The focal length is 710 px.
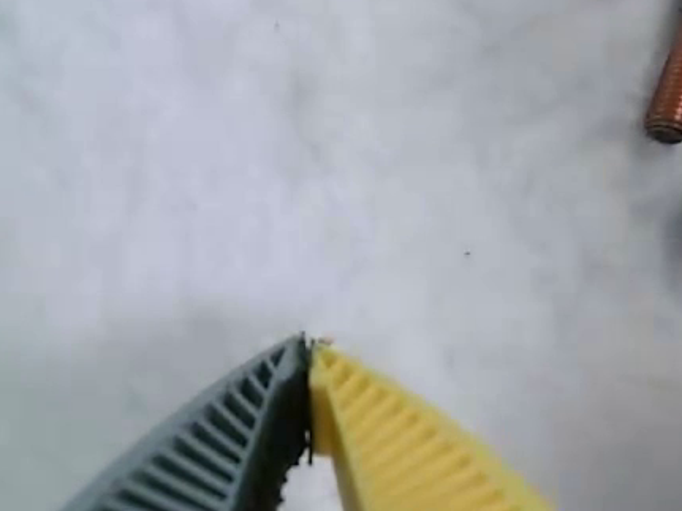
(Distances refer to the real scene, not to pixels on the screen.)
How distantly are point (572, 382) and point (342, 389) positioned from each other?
0.197 feet

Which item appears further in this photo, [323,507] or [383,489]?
[323,507]

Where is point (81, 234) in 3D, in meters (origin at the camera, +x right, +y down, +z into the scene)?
(-0.058, -0.005, 0.162)

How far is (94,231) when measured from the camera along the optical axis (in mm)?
162

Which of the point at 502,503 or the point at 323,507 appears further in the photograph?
the point at 323,507

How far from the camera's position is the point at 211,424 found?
0.346 ft

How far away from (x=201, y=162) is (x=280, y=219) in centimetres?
2.3

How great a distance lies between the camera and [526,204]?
15.6 cm

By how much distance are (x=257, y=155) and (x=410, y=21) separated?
48 millimetres

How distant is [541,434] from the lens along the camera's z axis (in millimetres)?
147

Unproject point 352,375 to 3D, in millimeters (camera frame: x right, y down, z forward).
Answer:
(2, 19, 116)

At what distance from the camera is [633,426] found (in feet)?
0.481

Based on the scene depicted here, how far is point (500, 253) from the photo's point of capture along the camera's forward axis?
0.154 m

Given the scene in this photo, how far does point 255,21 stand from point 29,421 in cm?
10.2

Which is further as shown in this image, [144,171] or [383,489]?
[144,171]

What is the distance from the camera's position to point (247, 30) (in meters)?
0.168

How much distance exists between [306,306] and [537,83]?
7.3 cm

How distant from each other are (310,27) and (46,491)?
117 mm

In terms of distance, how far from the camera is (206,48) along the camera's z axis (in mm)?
168

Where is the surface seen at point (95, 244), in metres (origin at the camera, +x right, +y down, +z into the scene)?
(-0.055, -0.003, 0.161)

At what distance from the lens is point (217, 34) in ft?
0.551
